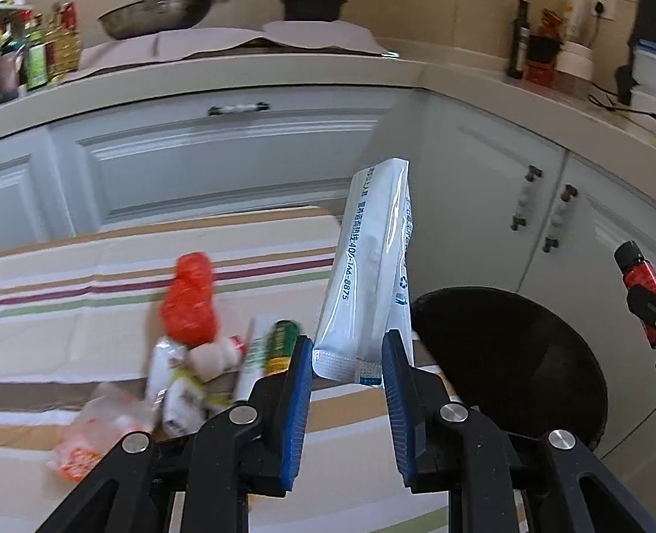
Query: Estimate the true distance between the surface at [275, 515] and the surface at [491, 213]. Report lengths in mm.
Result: approx. 619 mm
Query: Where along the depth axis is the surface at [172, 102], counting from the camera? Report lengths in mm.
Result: approx. 569 mm
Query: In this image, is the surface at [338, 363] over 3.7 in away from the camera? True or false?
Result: true
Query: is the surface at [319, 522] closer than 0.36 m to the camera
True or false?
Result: true
